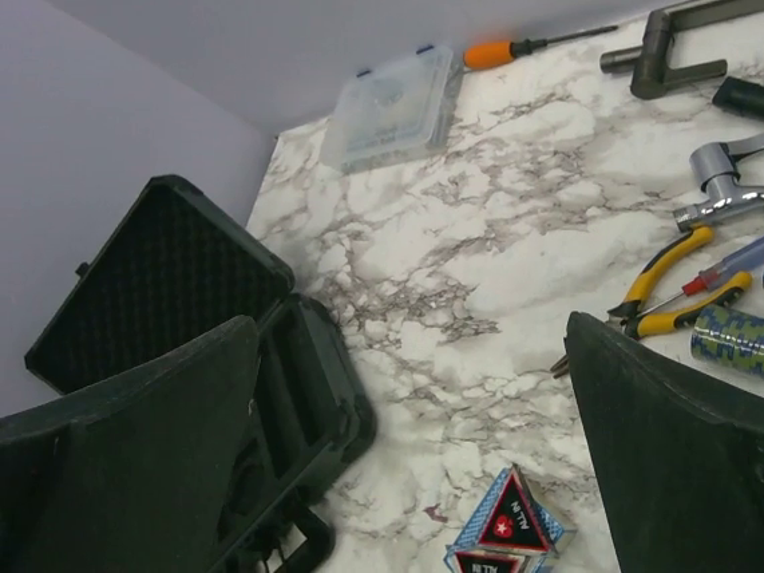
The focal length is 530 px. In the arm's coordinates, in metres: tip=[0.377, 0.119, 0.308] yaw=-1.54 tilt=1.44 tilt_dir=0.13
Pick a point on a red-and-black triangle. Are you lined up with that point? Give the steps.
Red-and-black triangle: at (513, 526)
Where the gripper would land if lowered straight down: (698, 458)
Error right in the image ≈ -0.131 m
Error up in the image ≈ -0.035 m
Image right, in the arm's axes = (cos(yaw), sin(yaw)) = (cos(-1.54), sin(-1.54)) = (0.031, -1.000)
Image up, in the arm's axes = (-sin(yaw), cos(yaw)) = (1.000, 0.031)
Move = error right * image right + error up * image up = -0.131 * (0.031, -1.000) + (-0.035) * (1.000, 0.031) = (-0.039, 0.130) m
New position = tip + move = (0.377, 0.119) + (-0.039, 0.130) = (0.338, 0.249) m
Length of the move = sqrt((-0.039)^2 + 0.130^2) = 0.136 m
Lined up (within 0.02 m)? 0.136 >= 0.02, so no
